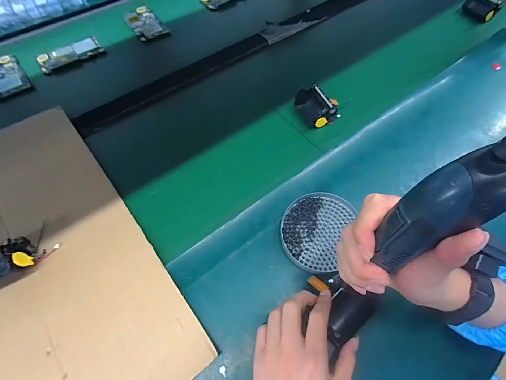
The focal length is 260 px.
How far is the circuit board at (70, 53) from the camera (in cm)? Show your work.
Endpoints: (39, 68), (99, 43)
True size ≈ 13.6 cm
Apparent size = √((99 - 39)² + (68 - 43)²) = 65 px
Depth = focal length × true size / apparent size = 260 × 13.6 / 65 = 54.4 cm
